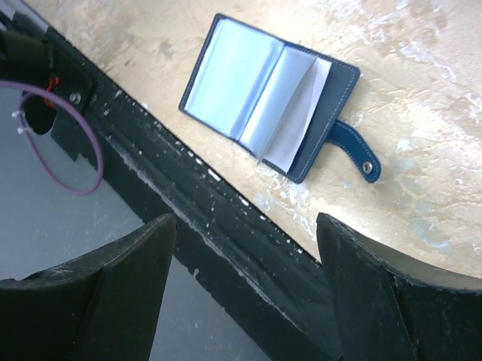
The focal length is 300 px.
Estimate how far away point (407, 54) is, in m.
0.22
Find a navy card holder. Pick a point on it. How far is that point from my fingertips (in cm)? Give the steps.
Where the fingertips would meet: at (244, 220), depth ~ 14.9 cm
Navy card holder: at (269, 93), depth ~ 25.9 cm
Forward = object depth - fingertip depth = 25.9 - 14.9 = 11.0 cm
Right of the fingertips ~ 2.2 cm
Down from the fingertips ~ -9.8 cm
Straight-line distance = sqrt(forward**2 + right**2 + down**2) = sqrt(11.0**2 + 2.2**2 + (-9.8)**2) = 14.9 cm
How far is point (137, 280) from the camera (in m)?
0.10
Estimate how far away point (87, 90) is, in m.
0.37
